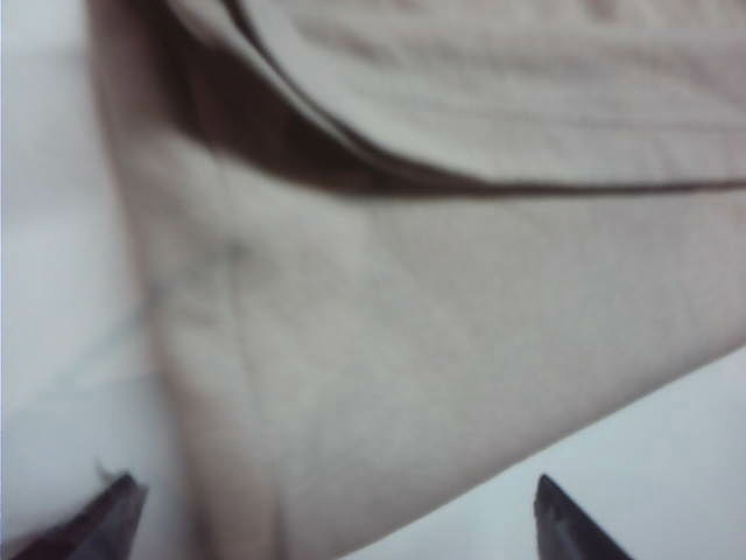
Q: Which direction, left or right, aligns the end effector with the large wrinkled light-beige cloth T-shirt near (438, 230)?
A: I'd say right.
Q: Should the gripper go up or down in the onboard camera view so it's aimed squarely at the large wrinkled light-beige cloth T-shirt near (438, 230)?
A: Up, in its own frame.
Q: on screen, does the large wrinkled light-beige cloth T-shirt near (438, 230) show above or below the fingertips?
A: The large wrinkled light-beige cloth T-shirt near (438, 230) appears above the fingertips in the camera image.
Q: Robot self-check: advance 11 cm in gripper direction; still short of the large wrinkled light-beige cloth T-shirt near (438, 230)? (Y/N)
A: N
